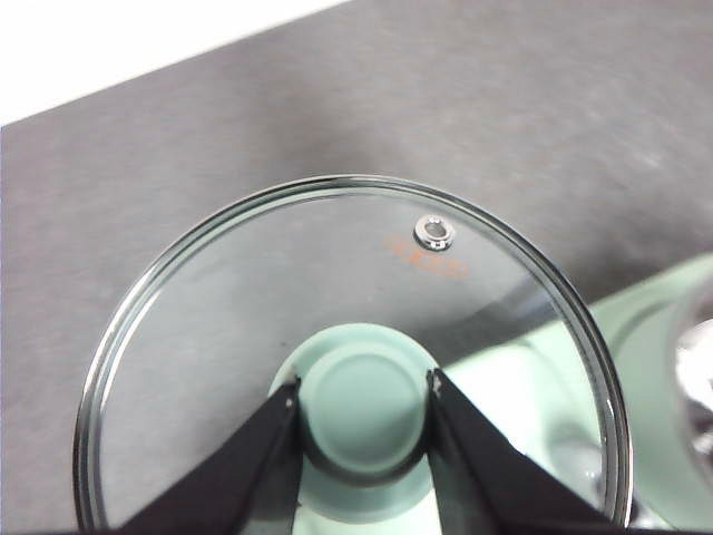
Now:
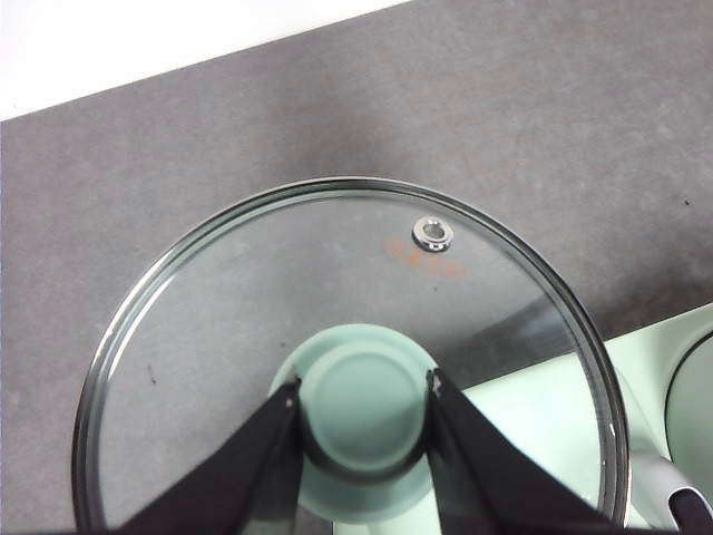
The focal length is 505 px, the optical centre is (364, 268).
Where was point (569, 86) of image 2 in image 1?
[500, 78]
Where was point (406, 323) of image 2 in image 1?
hidden
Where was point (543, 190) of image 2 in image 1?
[478, 183]
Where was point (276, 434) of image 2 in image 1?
on the gripper
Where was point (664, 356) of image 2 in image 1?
hidden
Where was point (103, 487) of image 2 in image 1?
moved
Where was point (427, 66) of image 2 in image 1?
[357, 67]
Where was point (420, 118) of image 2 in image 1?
[353, 120]
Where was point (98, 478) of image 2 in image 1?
moved
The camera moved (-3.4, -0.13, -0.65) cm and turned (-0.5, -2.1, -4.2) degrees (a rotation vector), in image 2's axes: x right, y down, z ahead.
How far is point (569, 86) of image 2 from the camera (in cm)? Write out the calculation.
In image 1: (500, 78)
Lens distortion: small
With the camera's turn undone = (500, 78) rotated by (0.5, 2.1, 4.2) degrees = (535, 82)
Shift in x = 535 − 569 = -34 px
Pixels from centre = 535 − 364 = 171 px
Depth = (focal length × move right − pixels from centre × move ahead) ÷ shift = (505 × (-3.4) − 171 × (-0.65)) ÷ (-34) = (-1717 − (-111.15)) ÷ (-34) = -1605.85 ÷ (-34) = 47.2 cm
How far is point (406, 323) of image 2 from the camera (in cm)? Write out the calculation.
In image 1: hidden, so can't triangulate
Depth by eye ≈ 37.4 cm
